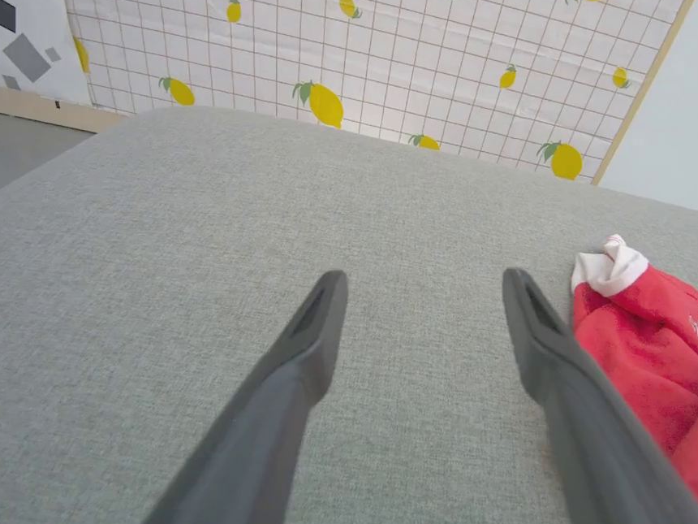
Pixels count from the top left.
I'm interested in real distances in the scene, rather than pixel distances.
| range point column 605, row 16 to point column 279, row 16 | 65.4 cm |
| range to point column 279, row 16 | 82.1 cm |
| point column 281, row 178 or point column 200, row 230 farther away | point column 281, row 178 |
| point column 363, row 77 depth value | 86.1 cm |
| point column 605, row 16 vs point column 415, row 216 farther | point column 605, row 16 |
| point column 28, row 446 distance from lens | 17.1 cm |
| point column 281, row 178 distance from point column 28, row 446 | 22.5 cm |
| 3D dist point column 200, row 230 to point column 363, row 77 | 71.4 cm |
